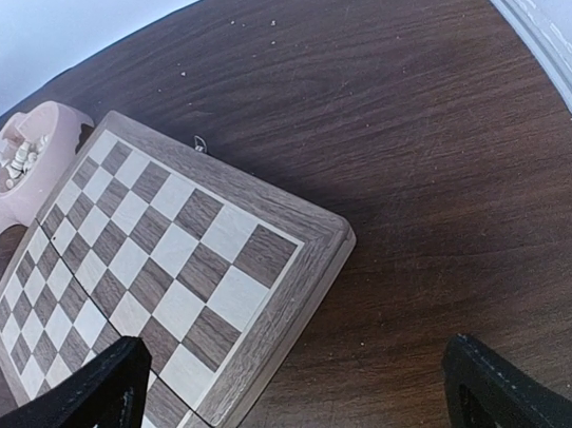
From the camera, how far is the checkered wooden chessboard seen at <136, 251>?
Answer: Roughly 24.0 cm.
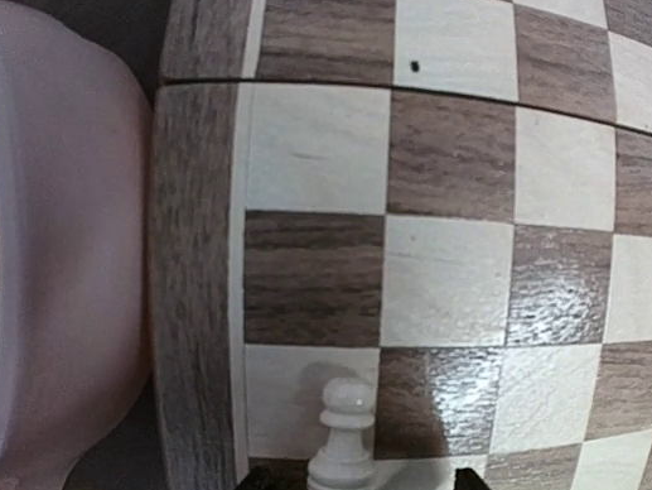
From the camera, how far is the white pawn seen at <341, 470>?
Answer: Roughly 8.9 cm.
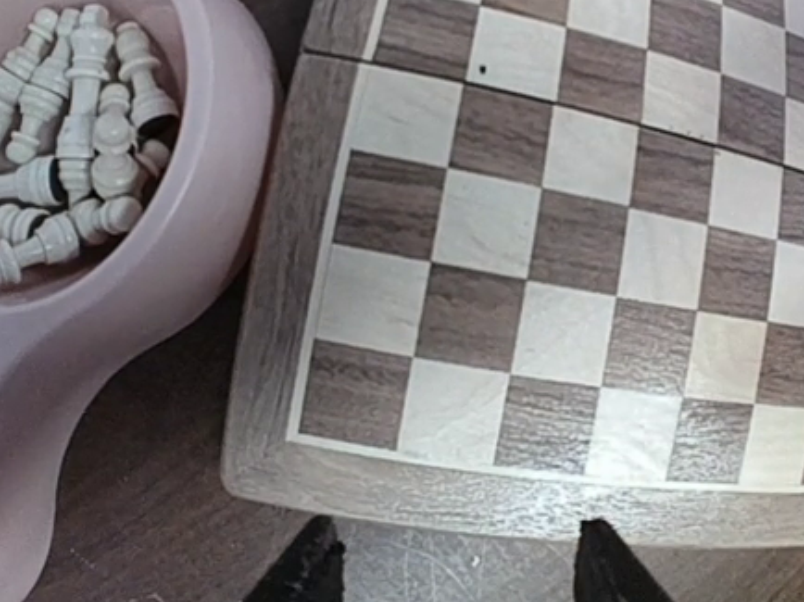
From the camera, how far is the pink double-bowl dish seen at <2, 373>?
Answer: Roughly 14.4 cm.
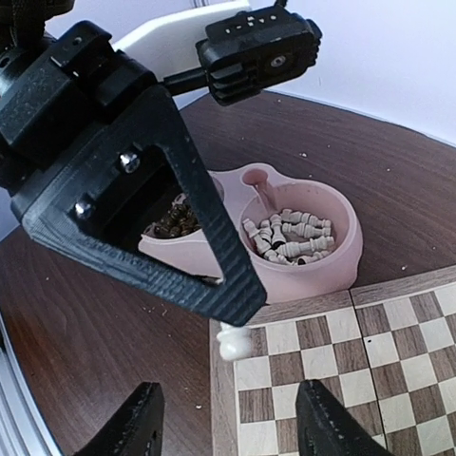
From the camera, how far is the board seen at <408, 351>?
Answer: Roughly 24.3 cm.
